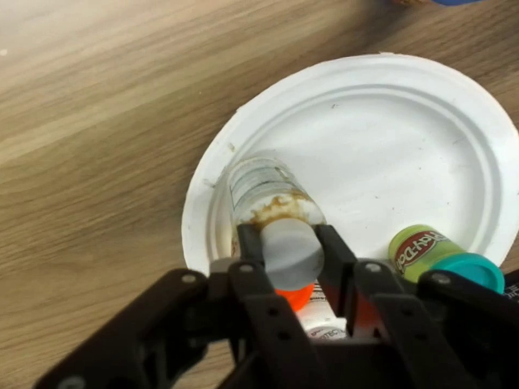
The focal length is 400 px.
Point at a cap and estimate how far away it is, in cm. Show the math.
Position in the image: (466, 263)
Edges: (445, 258), (504, 279)
Size in pixels = sqrt((504 - 445)^2 + (279 - 258)^2) = 63 px
True size ≈ 3.7 cm
Depth = focal length * true size / size in pixels = 400 * 3.7 / 63 = 23.5 cm
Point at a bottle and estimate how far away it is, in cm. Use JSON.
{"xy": [272, 204], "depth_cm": 17.3}
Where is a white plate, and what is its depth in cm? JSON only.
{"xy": [392, 135], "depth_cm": 24.8}
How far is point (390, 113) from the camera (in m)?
0.24
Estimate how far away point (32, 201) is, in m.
0.26
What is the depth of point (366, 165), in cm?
25.7
